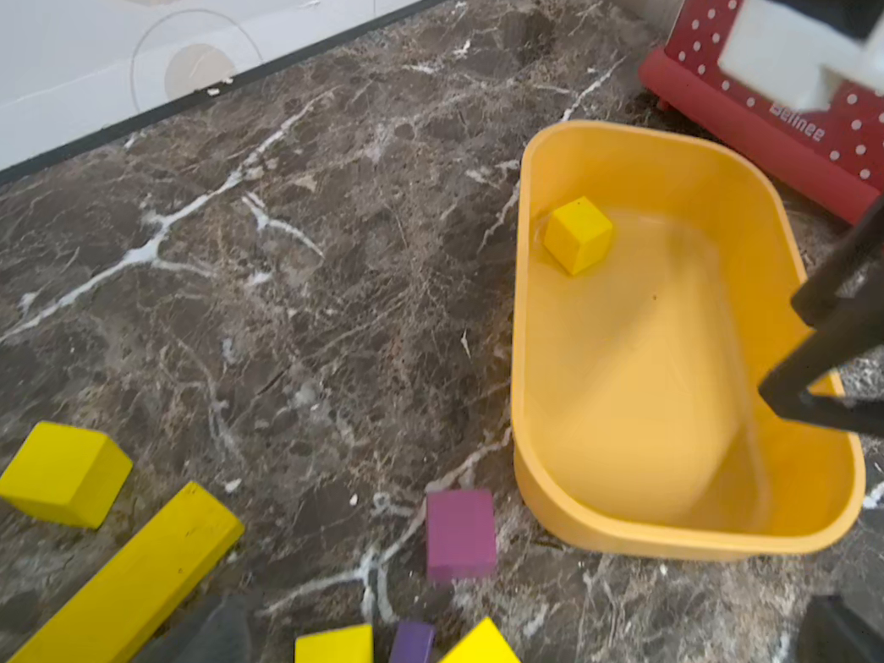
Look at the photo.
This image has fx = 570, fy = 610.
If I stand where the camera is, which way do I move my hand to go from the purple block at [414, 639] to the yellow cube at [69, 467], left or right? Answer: left
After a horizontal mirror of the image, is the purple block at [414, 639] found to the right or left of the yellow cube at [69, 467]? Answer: left
